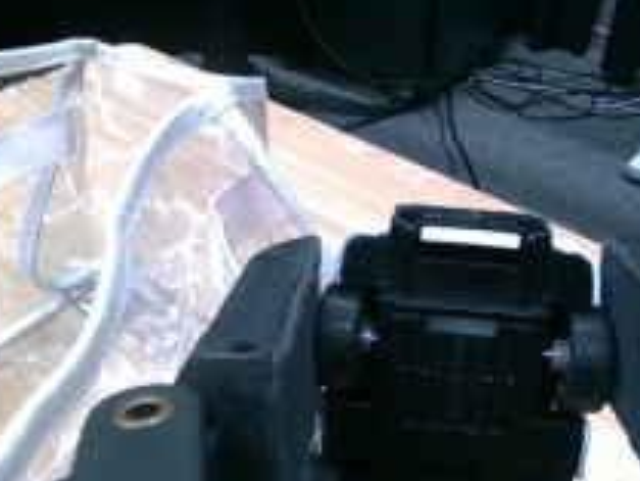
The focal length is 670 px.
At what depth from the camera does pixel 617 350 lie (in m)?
0.088

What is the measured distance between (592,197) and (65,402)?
1519mm

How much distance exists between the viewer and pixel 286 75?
5.759 feet

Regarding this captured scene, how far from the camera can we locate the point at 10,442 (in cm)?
13.5

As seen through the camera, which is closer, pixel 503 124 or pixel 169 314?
pixel 169 314

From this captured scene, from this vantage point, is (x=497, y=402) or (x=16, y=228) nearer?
(x=497, y=402)

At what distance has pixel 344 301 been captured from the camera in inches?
3.81

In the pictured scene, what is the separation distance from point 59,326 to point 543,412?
14.85 inches

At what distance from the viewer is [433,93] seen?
174.2 cm

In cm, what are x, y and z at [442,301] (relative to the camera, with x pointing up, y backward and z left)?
(-0.9, -9.3, -1.8)

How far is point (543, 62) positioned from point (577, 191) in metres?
0.636

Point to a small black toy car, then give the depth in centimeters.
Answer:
(454, 384), 9.2 centimeters

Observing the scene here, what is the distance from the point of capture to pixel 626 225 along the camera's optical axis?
141.7 centimetres

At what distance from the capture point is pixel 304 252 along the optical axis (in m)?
0.097

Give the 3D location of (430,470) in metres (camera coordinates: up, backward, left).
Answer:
(-0.033, -0.095, -0.016)

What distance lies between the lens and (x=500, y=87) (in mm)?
1877

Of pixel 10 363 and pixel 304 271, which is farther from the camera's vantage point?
pixel 10 363

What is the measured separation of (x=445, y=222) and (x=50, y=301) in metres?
0.385
